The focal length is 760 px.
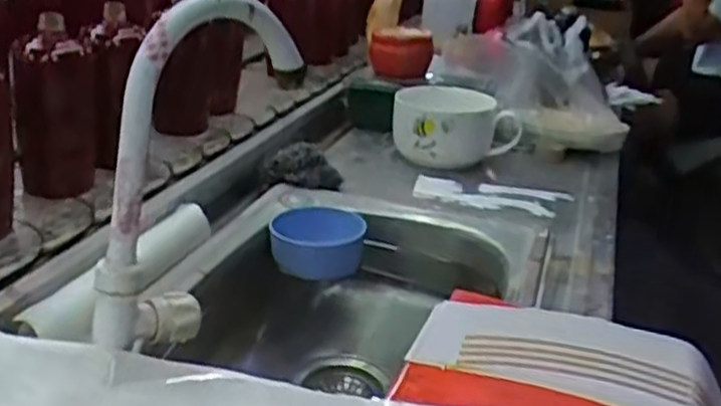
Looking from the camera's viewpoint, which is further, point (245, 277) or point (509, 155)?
point (509, 155)

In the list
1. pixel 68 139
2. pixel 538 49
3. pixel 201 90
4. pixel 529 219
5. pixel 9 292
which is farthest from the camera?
pixel 538 49

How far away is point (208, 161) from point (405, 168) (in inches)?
11.71

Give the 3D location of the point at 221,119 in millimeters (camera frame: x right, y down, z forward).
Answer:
(-206, -124, 1133)

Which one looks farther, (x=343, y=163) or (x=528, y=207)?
(x=343, y=163)

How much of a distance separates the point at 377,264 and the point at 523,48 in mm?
476

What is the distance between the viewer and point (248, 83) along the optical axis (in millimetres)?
1168

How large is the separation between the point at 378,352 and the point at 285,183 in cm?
24.5

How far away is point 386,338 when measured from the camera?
90.5 cm

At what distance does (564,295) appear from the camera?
771 mm

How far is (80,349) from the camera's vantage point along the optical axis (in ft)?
1.870

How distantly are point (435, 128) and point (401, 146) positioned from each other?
0.265 ft

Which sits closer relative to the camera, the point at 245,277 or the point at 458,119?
the point at 245,277

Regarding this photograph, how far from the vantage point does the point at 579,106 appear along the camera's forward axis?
1.243m

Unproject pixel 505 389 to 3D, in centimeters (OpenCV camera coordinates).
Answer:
(11.3, 14.5, 59.5)

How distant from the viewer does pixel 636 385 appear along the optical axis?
24.20 inches

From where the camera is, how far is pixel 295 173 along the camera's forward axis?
97.1 cm

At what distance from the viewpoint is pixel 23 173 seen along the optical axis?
845 mm

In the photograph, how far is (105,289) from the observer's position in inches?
22.06

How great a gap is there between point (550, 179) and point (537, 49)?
203mm

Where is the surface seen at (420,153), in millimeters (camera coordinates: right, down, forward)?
(85, -71, 1091)

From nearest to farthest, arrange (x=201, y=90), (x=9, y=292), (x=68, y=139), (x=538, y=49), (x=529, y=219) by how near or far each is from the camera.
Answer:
(x=9, y=292) < (x=68, y=139) < (x=529, y=219) < (x=201, y=90) < (x=538, y=49)

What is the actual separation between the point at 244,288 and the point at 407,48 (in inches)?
19.19
